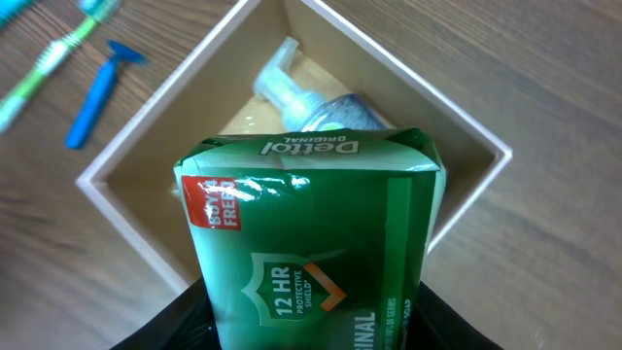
**Distance of the green packet at (311, 254) from camera < 13 cm?**
yes

**How much distance separates the camera from the spot at pixel (75, 250)?**
Along the camera's viewing axis, the spot at pixel (75, 250) is 30.8 cm out.

**what depth is the spot at pixel (455, 304) at**
The distance between the lens and the spot at pixel (455, 304) is 26.4 cm.

**what is distance of the spot at pixel (91, 267) to the camera**
The spot at pixel (91, 267) is at a depth of 30.4 cm.

**Estimate how far from the lens the spot at pixel (313, 29) is.**
Looking through the camera, the spot at pixel (313, 29) is about 23.1 cm away.

**What's the depth of the spot at pixel (199, 333) in this frame?**
The distance from the camera to the spot at pixel (199, 333) comes out to 7.3 cm.

**Estimate the camera's range to the spot at pixel (140, 225).**
The range from the camera to the spot at pixel (140, 225) is 20.8 cm.

